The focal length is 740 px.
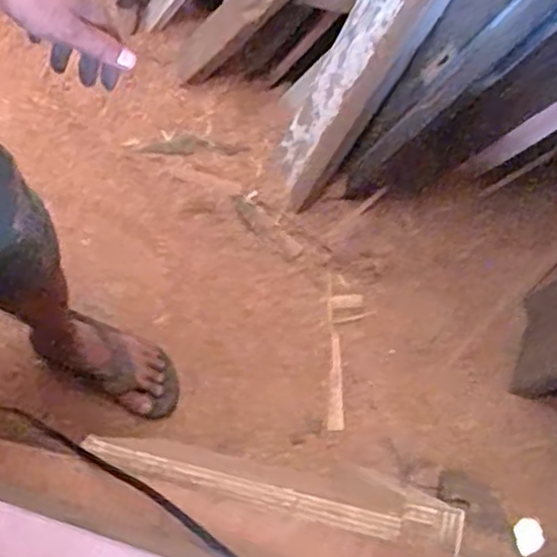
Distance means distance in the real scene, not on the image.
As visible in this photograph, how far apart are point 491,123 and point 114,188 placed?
0.715 m

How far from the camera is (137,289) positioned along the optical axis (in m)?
1.362

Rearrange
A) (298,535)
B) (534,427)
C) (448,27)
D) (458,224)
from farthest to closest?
(458,224) → (534,427) → (448,27) → (298,535)

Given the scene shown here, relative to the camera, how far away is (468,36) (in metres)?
0.849

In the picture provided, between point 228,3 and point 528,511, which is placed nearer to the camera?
point 528,511

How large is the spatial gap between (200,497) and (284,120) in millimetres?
910

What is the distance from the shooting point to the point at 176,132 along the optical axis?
4.610 ft

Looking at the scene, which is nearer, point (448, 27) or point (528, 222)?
point (448, 27)

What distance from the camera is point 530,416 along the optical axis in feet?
3.751

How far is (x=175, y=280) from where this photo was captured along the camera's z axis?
1362 millimetres

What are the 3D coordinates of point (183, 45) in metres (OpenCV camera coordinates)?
(-0.184, -0.449, 1.418)

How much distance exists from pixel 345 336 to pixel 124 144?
1.848 ft

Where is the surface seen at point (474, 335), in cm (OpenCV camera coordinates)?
(32.4, 9.4, 121.7)

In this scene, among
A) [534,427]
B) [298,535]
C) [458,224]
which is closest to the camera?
[298,535]

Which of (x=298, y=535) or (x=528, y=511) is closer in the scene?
(x=298, y=535)

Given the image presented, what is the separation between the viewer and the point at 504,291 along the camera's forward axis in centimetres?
122.0

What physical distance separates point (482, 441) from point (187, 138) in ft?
2.456

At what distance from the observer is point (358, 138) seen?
1130 millimetres

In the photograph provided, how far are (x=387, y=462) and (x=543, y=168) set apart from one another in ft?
1.847

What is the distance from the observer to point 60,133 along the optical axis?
1464 millimetres

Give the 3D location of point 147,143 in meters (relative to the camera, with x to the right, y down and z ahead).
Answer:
(-0.249, -0.257, 1.400)

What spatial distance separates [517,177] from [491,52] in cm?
47.1

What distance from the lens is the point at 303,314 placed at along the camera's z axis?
52.10 inches
